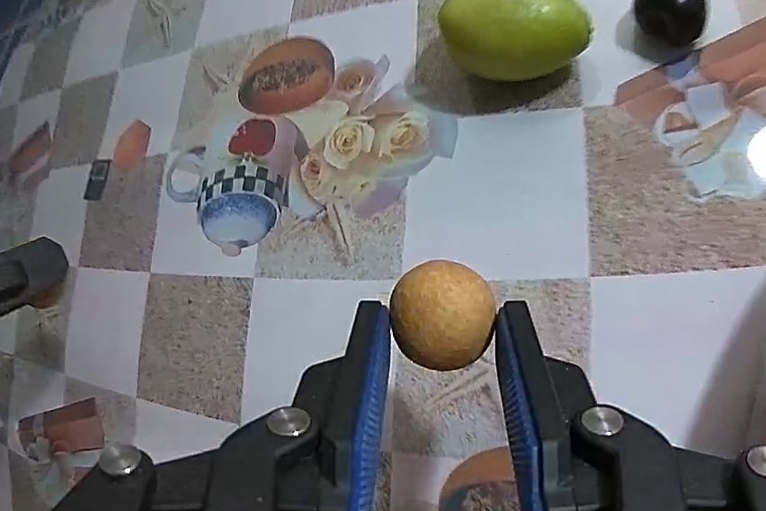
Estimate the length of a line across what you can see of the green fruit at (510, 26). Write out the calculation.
Physical span ≈ 5.1 cm
Opposite edges: (444, 42), (584, 10)
Span in pixels = √((584 − 444)² + (42 − 10)²) = 144 px
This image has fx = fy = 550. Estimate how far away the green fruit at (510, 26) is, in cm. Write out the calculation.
Distance from the camera = focal length × physical span / span in pixels = 550 × 5.1 / 144 = 19.5 cm
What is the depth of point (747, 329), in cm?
15.2
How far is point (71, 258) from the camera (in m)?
0.27
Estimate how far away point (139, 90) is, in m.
0.29
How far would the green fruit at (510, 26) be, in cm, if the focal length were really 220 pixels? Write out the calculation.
Distance from the camera = focal length × physical span / span in pixels = 220 × 5.1 / 144 = 7.8 cm
